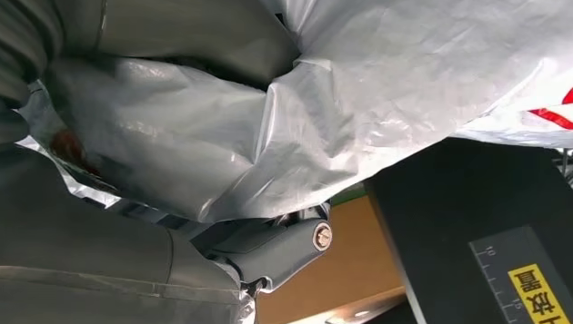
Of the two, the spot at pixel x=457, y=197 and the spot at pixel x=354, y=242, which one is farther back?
the spot at pixel x=354, y=242

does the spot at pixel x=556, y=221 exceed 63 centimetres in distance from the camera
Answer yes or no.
no

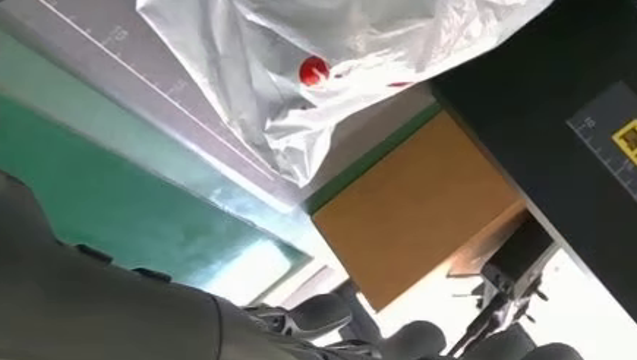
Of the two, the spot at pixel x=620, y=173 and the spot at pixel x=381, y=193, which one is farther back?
the spot at pixel x=381, y=193

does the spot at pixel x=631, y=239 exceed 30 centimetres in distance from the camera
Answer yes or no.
yes

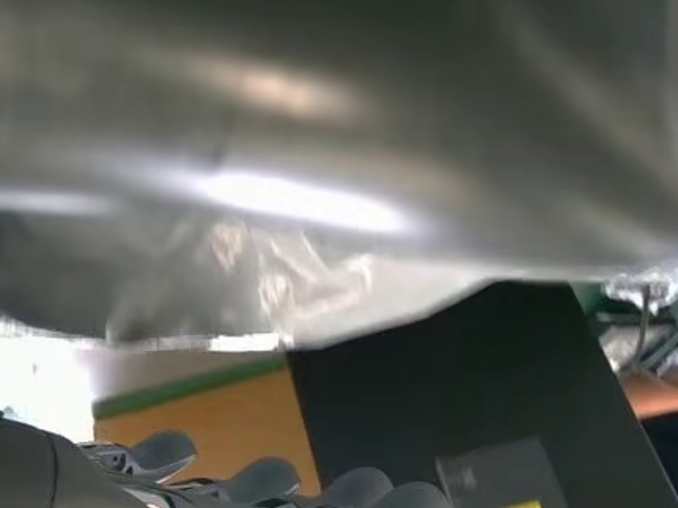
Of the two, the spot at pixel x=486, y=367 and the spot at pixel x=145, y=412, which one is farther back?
the spot at pixel x=145, y=412

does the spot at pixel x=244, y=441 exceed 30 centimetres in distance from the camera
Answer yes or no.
yes

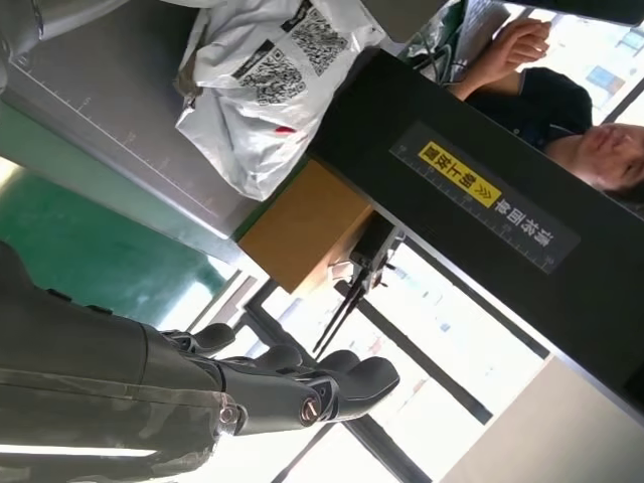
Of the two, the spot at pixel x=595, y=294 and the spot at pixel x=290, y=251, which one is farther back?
the spot at pixel x=290, y=251

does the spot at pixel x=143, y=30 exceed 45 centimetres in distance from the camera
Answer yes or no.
no

